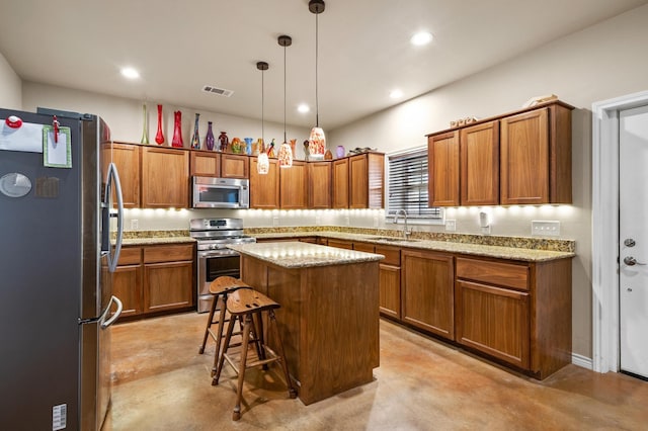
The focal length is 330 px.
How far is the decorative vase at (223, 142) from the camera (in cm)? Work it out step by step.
Endpoints: (223, 131), (224, 152)
True size ~ 31.6 cm
Size in the image = sqrt((224 - 223)**2 + (152 - 131)**2) = 21 px
Distance = focal length * true size / size in the image = 330 * 31.6 / 21 = 496.6 cm
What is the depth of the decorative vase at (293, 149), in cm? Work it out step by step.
Endpoints: (294, 138), (293, 159)
True size ~ 35.2 cm
Size in the image = sqrt((294 - 293)**2 + (159 - 138)**2) = 21 px
Distance = focal length * true size / size in the image = 330 * 35.2 / 21 = 553.1 cm
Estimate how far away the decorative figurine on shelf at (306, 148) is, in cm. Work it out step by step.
Endpoints: (306, 139), (307, 160)
True size ~ 38.4 cm
Size in the image = sqrt((307 - 306)**2 + (160 - 139)**2) = 21 px
Distance = focal length * true size / size in the image = 330 * 38.4 / 21 = 603.4 cm
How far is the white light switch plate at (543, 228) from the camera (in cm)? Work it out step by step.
Endpoints: (531, 228), (560, 228)
True size ~ 26.5 cm
Size in the image = 560 - 531 = 29 px
Distance = focal length * true size / size in the image = 330 * 26.5 / 29 = 301.6 cm
